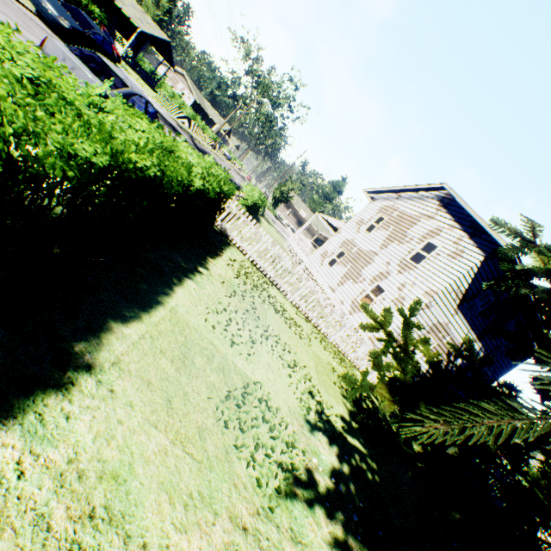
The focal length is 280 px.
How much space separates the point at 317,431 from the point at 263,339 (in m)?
2.20

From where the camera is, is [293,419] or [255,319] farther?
[255,319]

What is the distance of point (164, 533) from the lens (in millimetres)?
2193

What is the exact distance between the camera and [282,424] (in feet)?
15.1

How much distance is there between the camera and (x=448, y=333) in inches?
569

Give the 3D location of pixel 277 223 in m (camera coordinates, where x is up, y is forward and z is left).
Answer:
(8.56, 45.28, -0.35)

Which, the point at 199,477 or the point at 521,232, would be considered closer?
the point at 199,477

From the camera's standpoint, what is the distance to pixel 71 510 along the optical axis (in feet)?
6.14

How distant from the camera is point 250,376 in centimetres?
488

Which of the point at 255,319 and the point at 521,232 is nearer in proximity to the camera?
the point at 521,232

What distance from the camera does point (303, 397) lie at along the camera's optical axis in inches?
234

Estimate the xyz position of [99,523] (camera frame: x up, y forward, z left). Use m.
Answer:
(-1.74, 1.93, 1.23)

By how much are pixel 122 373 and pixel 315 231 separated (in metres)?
63.7

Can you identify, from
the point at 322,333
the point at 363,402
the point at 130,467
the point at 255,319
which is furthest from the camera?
the point at 322,333

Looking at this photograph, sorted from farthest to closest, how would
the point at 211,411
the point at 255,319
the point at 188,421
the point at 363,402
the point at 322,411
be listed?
the point at 363,402 → the point at 255,319 → the point at 322,411 → the point at 211,411 → the point at 188,421

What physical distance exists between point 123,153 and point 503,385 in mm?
4671

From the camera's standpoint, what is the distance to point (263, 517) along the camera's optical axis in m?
3.00

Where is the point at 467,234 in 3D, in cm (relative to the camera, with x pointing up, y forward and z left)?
(203, 1369, -952)

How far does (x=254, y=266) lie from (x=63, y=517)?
9438 mm

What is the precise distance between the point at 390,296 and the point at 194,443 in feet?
44.4

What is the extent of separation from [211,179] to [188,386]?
4063mm

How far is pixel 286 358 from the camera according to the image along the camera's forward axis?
6742 mm

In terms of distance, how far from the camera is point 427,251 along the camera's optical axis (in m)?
18.0
